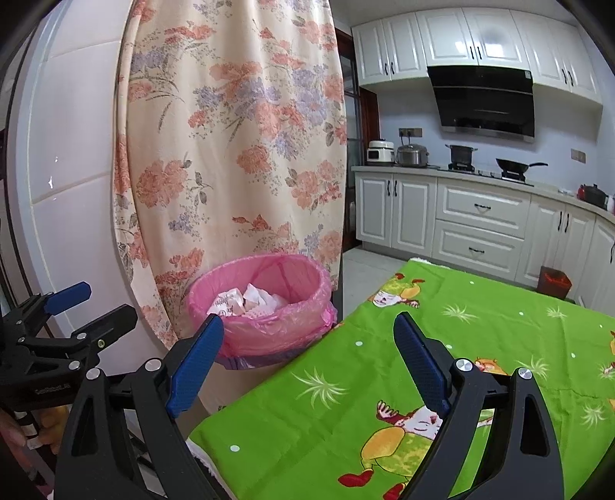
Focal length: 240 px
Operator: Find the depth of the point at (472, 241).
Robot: 144.0 cm.
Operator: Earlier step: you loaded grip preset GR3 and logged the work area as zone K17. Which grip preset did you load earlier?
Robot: I loaded grip preset GR3.
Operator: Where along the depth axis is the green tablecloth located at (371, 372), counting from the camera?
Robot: 28.6 cm.
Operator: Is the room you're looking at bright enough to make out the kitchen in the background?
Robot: Yes, the room is well lit and the kitchen in the background is easy to make out.
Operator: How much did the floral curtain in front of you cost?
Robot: I can't tell what the curtain cost just from looking at it.
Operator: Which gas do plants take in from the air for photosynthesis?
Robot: Plants take in carbon dioxide for photosynthesis.
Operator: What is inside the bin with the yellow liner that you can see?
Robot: The bin's liner is actually pink, and there is crumpled white material inside it.
